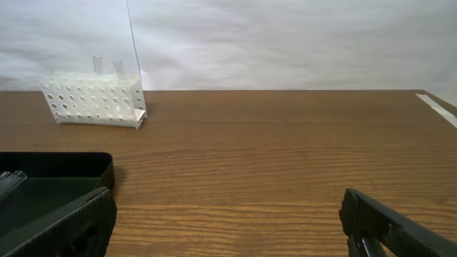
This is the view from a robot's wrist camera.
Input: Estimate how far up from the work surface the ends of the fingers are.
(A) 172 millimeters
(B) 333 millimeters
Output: A
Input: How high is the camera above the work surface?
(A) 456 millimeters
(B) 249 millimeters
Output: B
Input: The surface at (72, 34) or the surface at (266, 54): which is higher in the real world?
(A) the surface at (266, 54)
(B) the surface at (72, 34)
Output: B
